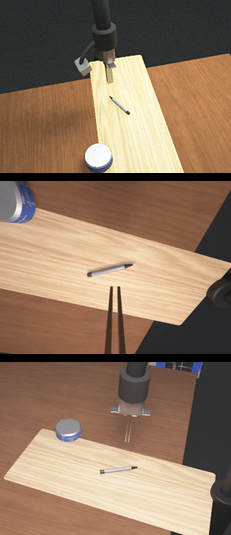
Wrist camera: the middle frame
Input: In the image from the wrist camera, what shift lines the gripper up on the can at pixel (x=16, y=202)? I need it in cm. No need to be exact. Format: JSON Count right and down as positive.
Output: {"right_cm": -16, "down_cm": -11}
Input: How far ahead along the tool axis is the can at pixel (x=16, y=202) from the TCP? I need it in cm. No need to be exact. Format: JSON
Output: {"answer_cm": 8}
Input: How much approach distance remains between the fingertips and the marker at pixel (x=109, y=270)? I need it in cm. No need to be exact. Format: JSON
Output: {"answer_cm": 10}
Input: For alignment with the marker at pixel (x=109, y=270), would you move the gripper left or right? Format: JSON
Output: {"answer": "left"}
